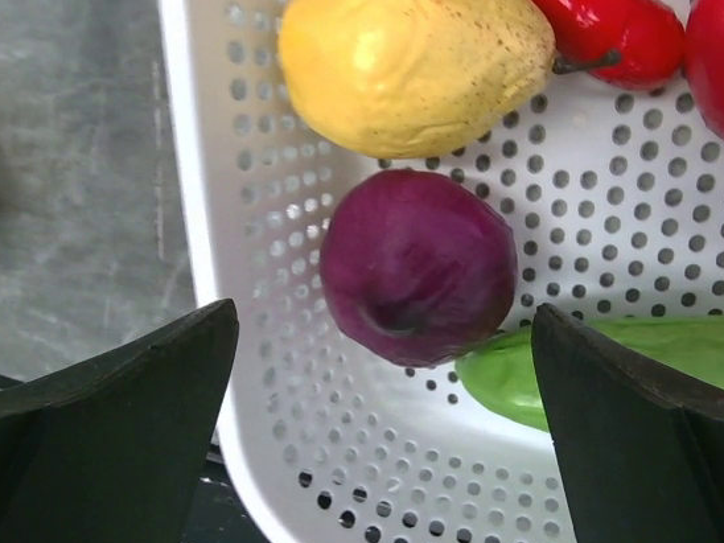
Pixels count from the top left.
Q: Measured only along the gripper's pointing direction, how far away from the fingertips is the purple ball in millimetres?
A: About 30 mm
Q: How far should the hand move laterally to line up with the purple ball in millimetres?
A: Right: 12 mm
